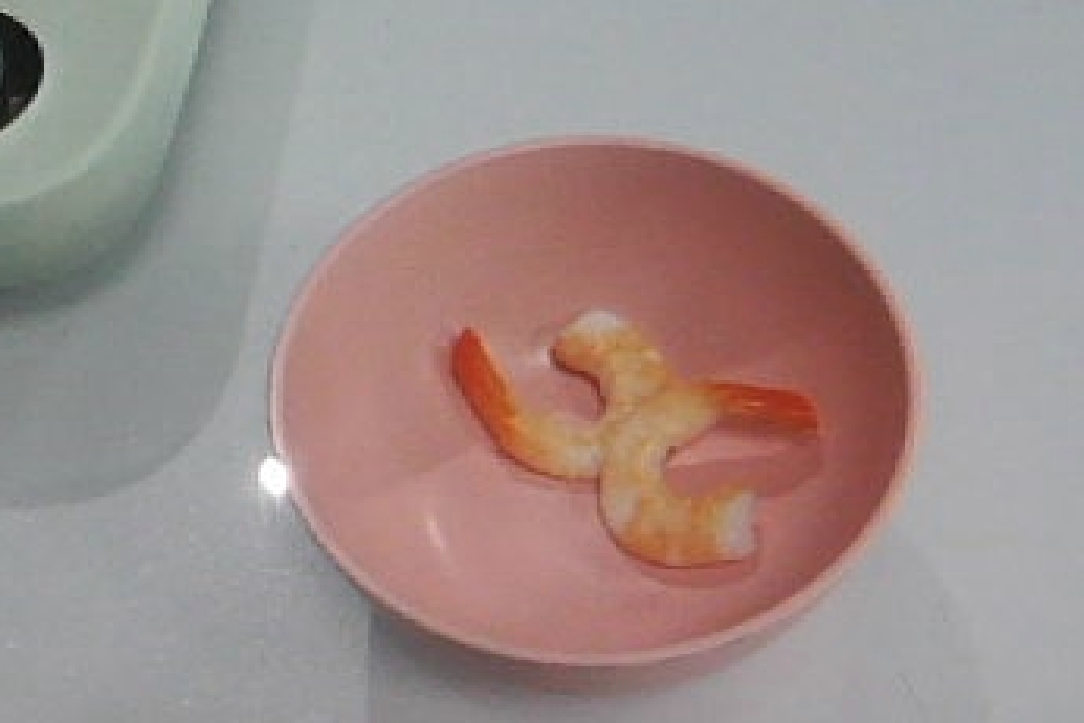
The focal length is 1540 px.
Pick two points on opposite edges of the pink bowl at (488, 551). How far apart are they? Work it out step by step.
Real size ≈ 13.0 cm
Edges: (274, 403), (915, 403)
Size in the image = 915 - 274 = 641 px
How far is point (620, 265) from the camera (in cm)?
37.0
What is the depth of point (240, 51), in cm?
46.2
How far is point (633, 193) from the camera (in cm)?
36.0
